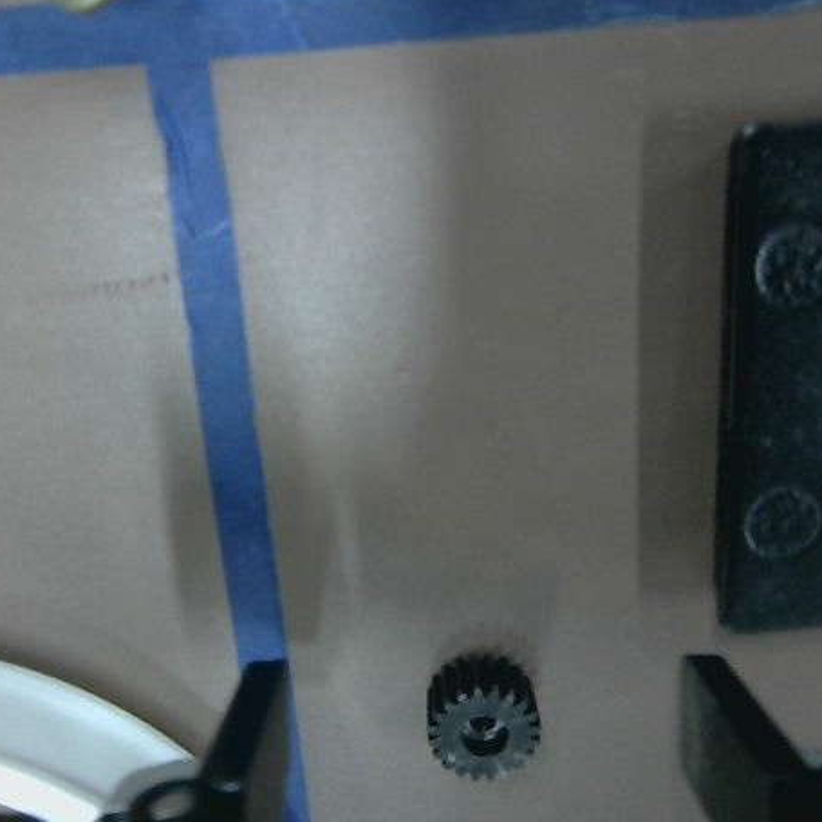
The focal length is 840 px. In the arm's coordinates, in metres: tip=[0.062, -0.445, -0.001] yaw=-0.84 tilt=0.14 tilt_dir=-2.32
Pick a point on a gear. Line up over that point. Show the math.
Gear: at (485, 730)
Where the gripper would land: (481, 692)
Error right in the image: about 0.001 m
Error up in the image: about -0.009 m
Image right, in the arm's axes = (cos(yaw), sin(yaw)) = (cos(-0.84), sin(-0.84)) = (0.667, -0.745)
Image up, in the arm's axes = (-sin(yaw), cos(yaw)) = (0.745, 0.667)
Move = error right * image right + error up * image up = 0.001 * (0.667, -0.745) + (-0.009) * (0.745, 0.667) = (-0.006, -0.007) m
Target = tip + move = (0.062, -0.445) + (-0.006, -0.007) = (0.056, -0.452) m
Length of the move = sqrt((-0.006)^2 + (-0.007)^2) = 0.009 m
Already lined up (within 0.02 m)? 0.009 < 0.02, so yes
